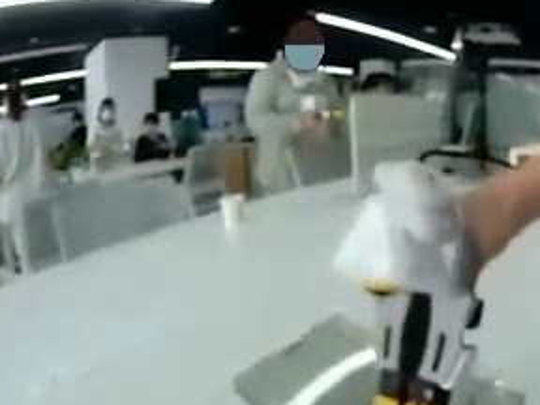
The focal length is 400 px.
Work out how far the spot at (314, 242) is from the counter at (66, 387). Roughly is fine. Answer in a sentence.
That's roughly 65 centimetres.

Who's closer to the camera, the spot at (396, 287) or the counter at (66, 387)? Tell me briefly.
Going with the spot at (396, 287).

Please estimate how far the spot at (152, 398) lies from the spot at (400, 55). Roughly is fine. Tell me briefly.
Somewhere around 562 centimetres.

Q: distance between the spot at (66, 89) and the spot at (396, 287)? Roughly is fine. Answer in a sentence.
My estimate is 598 centimetres.

How far from the camera would you say the spot at (400, 55) is? Roughly is fine. Answer in a sentence.
It's about 518 centimetres away.

